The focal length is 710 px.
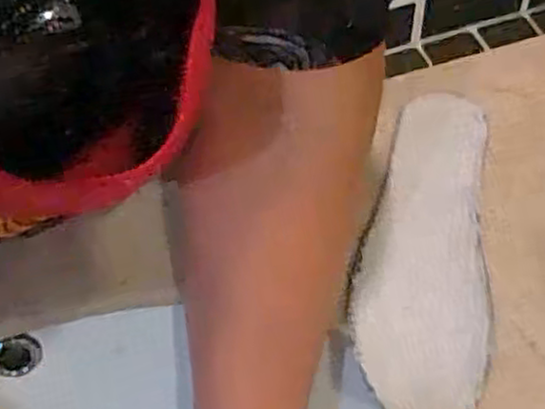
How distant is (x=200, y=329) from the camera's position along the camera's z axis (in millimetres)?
379

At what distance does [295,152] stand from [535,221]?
0.189 m

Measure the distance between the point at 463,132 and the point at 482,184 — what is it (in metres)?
0.045

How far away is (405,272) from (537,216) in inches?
3.72

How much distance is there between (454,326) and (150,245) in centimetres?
18.6

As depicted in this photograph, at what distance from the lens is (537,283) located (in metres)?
0.402

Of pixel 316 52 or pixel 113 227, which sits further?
pixel 113 227

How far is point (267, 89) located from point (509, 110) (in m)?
0.238

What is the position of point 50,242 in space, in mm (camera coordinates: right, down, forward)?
(-132, 23, 436)

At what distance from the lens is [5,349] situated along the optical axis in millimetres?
445

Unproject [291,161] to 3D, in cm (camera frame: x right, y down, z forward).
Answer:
(0.9, -2.0, 32.4)

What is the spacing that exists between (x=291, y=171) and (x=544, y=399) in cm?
18.1

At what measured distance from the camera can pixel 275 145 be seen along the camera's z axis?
12.68 inches

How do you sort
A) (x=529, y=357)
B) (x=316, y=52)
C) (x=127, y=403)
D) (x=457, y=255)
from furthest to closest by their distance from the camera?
(x=127, y=403)
(x=457, y=255)
(x=529, y=357)
(x=316, y=52)

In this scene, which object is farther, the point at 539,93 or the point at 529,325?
the point at 539,93

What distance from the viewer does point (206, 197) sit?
34.4cm

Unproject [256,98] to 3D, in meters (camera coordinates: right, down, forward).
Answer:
(-0.007, -0.047, 0.315)

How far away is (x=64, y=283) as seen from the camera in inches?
16.96

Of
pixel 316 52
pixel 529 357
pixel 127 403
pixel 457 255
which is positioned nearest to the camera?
pixel 316 52

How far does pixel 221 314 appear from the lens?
0.357m

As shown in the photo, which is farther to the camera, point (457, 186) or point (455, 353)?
point (457, 186)

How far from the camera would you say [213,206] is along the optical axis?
34.3 centimetres

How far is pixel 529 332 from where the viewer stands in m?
0.384
